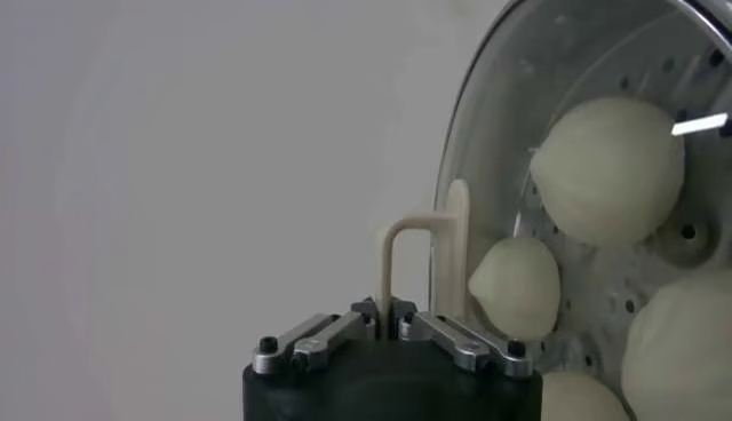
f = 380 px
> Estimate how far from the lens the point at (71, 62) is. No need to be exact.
0.51 m
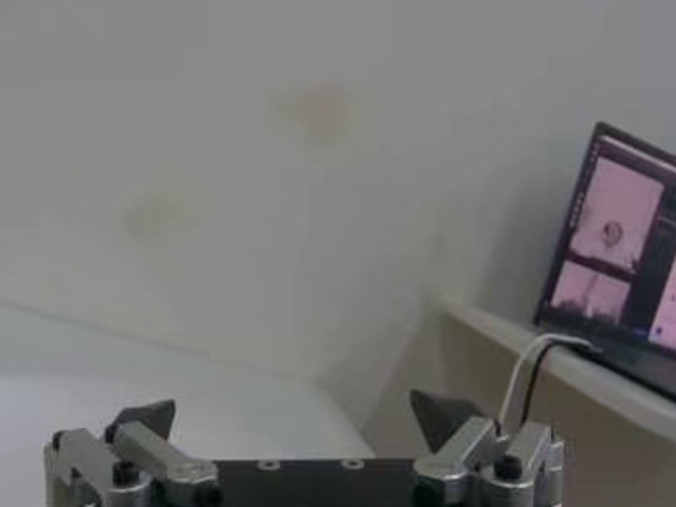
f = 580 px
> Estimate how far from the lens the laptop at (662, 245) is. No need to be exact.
0.79 m
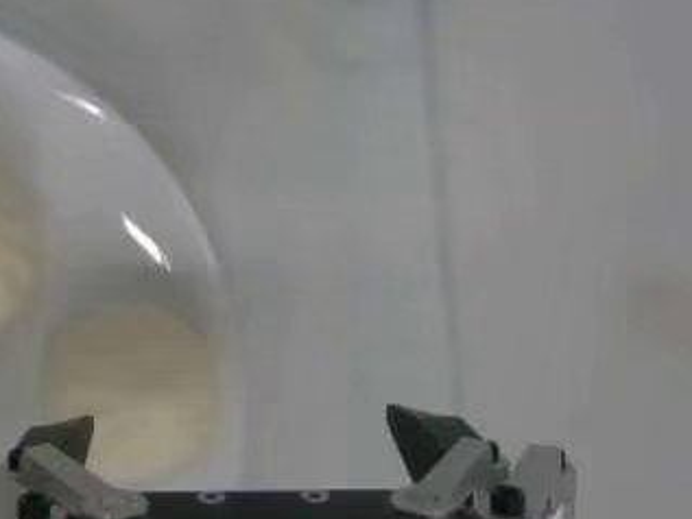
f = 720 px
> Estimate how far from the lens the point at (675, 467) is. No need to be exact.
0.44 m
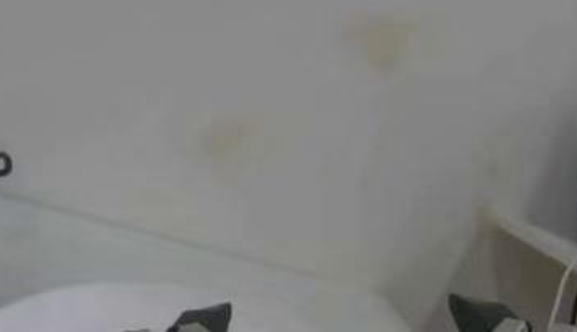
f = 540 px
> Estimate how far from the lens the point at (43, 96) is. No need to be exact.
0.65 m
